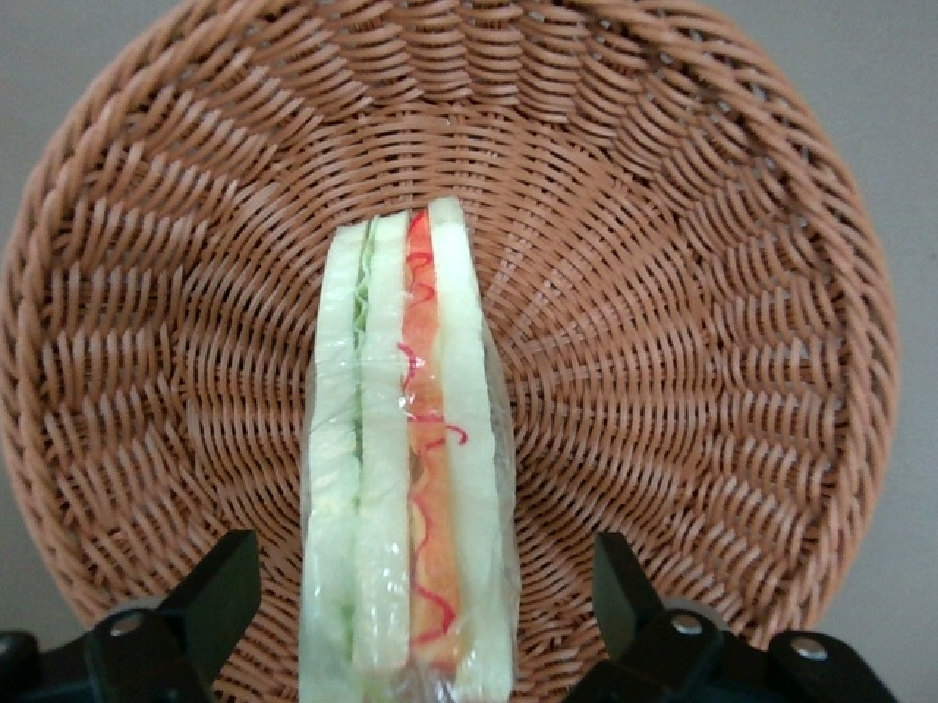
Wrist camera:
Compared with the jaws, is the basket at (704, 293) on the left or the right?
right

What planar move lines the claw up with the sandwich at (408, 469), no forward motion?
0.2 inches left, then 1.1 inches up

How much further along its pointing direction must the tool tip go to reach the level of the basket at (704, 293)?
2.5 inches

Tell me how far into the scene the sandwich at (408, 469) sits, measured from the camera.
5.5 inches

